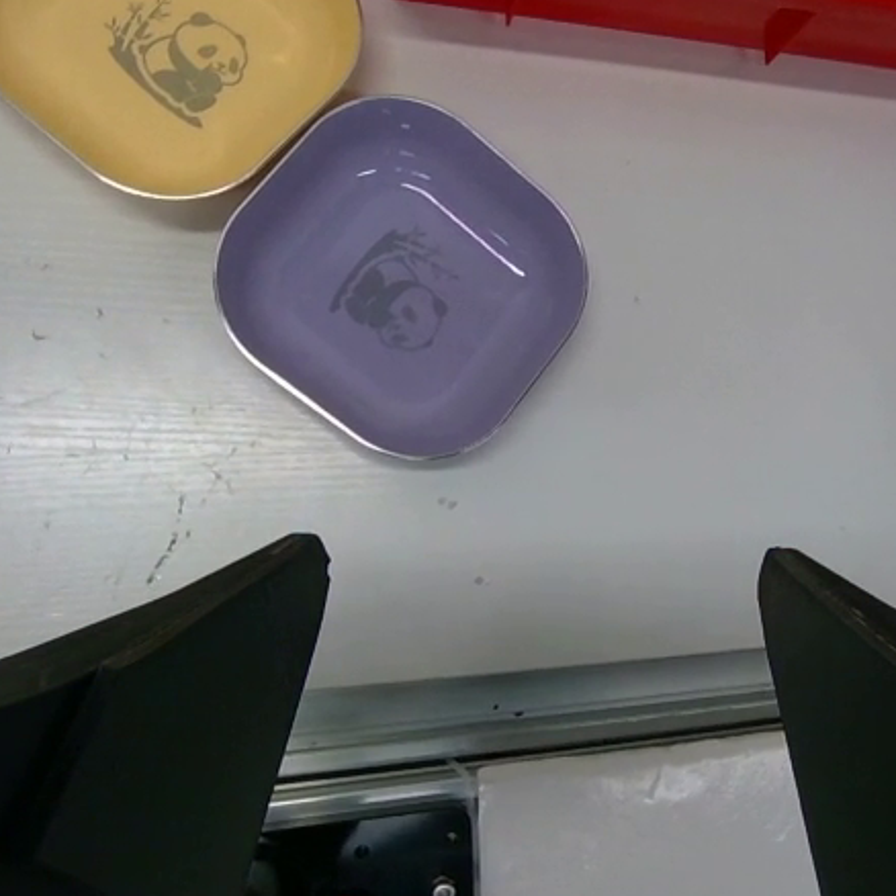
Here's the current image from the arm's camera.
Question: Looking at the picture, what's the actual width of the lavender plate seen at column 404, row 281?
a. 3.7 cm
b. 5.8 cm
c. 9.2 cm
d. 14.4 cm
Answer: d

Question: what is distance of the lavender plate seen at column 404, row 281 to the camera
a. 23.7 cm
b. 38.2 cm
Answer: b

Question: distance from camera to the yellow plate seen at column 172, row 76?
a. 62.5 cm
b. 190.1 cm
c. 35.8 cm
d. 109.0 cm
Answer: c

